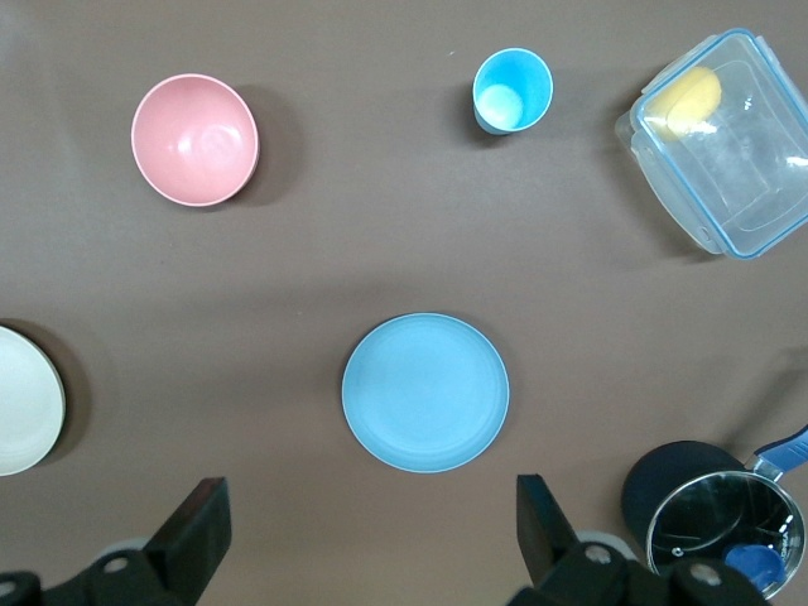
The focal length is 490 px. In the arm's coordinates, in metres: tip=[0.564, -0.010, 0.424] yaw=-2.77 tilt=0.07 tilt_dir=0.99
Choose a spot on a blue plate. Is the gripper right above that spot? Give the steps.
Blue plate: at (426, 393)
Going straight down, the gripper lands at: (414, 298)
Gap right in the image ~ 0.013 m
Gap up in the image ~ -0.118 m
Image right, in the arm's axes = (cos(yaw), sin(yaw)) = (cos(-2.77), sin(-2.77)) = (-0.932, -0.363)
Image up, in the arm's axes = (-sin(yaw), cos(yaw)) = (0.363, -0.932)
Move = gap right * image right + gap up * image up = 0.013 * (-0.932, -0.363) + (-0.118) * (0.363, -0.932) = (-0.055, 0.105) m
Target = tip + move = (0.564, -0.010) + (-0.055, 0.105) = (0.509, 0.095) m
Distance to move = sqrt((-0.055)**2 + 0.105**2) = 0.119 m
Lined up (within 0.02 m)? 0.119 >= 0.02, so no
